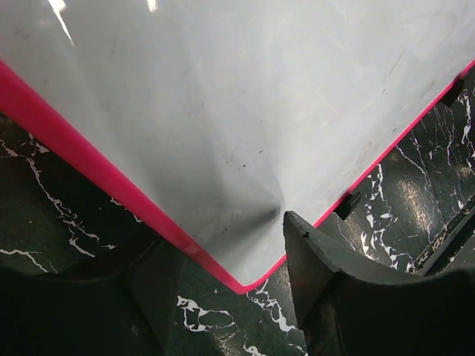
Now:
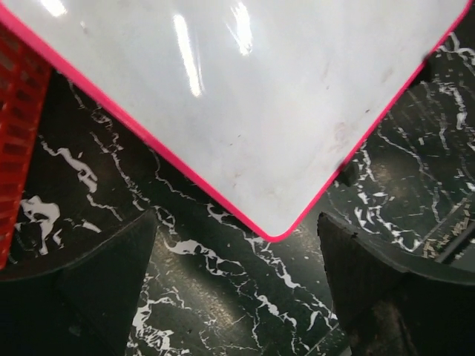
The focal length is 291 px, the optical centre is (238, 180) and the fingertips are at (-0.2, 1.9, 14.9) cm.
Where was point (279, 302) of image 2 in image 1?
[270, 351]
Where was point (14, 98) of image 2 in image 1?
out of view
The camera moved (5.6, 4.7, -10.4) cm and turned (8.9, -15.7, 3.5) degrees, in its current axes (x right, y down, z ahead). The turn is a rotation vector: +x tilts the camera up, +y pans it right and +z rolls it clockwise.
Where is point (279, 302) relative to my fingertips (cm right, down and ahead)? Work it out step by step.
Match in image 1: (270, 351)
Lens distortion: small
Without the rotation = (270, 351) rotated by (-8.9, 15.7, -3.5) degrees = (380, 432)
Parallax in y = 432 - 302 = 130 px
Pixels from centre = 432 - 180 = 252 px
Depth = (focal length * move down - pixels from centre * move ahead) / parallax = (291 * 4.7 - 252 * (-10.4)) / 130 = (1367.7 - (-2620.8)) / 130 = 3988.5 / 130 = 30.7 cm
Right of the camera = (x - centre x) * depth / focal length = (279 - 238) * 30.7 / 291 = 4.3 cm
Down from the camera = (y - centre y) * depth / focal length = (302 - 180) * 30.7 / 291 = 12.9 cm
Offset = (right, down, depth) - fingertips = (4.3, 12.9, 30.7) - (-0.2, 1.9, 14.9) = (4.5, 11.0, 15.8) cm
Would the fingertips close on that exact spot? no
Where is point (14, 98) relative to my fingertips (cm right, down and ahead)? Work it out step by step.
Match in image 1: out of view, so can't triangulate
Depth ~ 21.6 cm
Right of the camera ~ -16.9 cm
Down from the camera ~ -6.2 cm
Offset = (right, down, depth) - fingertips = (-16.9, -6.2, 21.6) - (-0.2, 1.9, 14.9) = (-16.7, -8.1, 6.7) cm
Would the fingertips close on that exact spot? no
